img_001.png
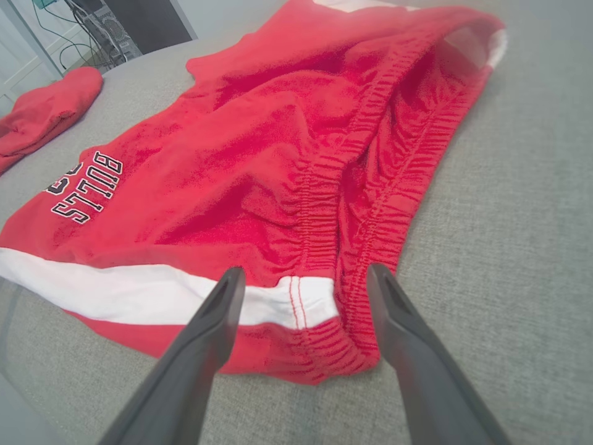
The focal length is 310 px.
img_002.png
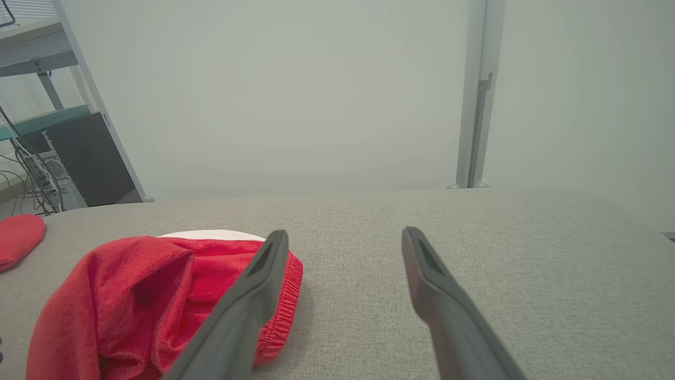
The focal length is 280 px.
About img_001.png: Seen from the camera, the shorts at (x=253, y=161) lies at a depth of 161mm.
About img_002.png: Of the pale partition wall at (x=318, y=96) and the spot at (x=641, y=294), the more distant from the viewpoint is the pale partition wall at (x=318, y=96).
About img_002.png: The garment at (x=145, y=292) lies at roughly 184mm from the camera.
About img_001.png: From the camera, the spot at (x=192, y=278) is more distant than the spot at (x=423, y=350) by 88mm.
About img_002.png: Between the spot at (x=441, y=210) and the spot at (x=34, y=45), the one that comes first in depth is the spot at (x=441, y=210).
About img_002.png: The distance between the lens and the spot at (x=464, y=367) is 57mm.
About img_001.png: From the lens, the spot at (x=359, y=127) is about 169mm away.
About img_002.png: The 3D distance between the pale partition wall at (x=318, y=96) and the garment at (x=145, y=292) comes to 615mm.
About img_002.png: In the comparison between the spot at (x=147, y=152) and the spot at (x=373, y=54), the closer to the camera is the spot at (x=373, y=54).
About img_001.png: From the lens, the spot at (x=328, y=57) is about 213mm away.
